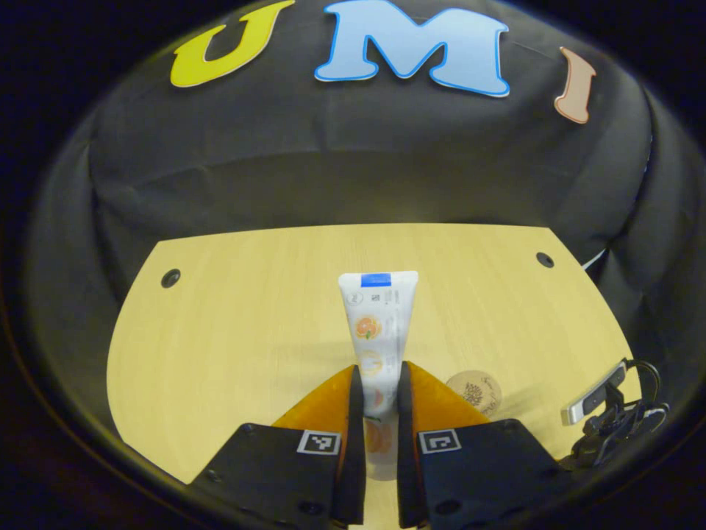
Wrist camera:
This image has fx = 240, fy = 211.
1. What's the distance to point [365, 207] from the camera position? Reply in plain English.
I'd say 55.9 cm.
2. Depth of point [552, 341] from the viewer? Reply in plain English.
Looks like 29.6 cm.
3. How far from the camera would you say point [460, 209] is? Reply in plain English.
Close to 55.3 cm.
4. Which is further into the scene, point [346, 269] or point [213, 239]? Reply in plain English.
Point [213, 239] is deeper.
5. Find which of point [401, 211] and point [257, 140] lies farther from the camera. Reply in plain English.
Point [401, 211] sits farther back.
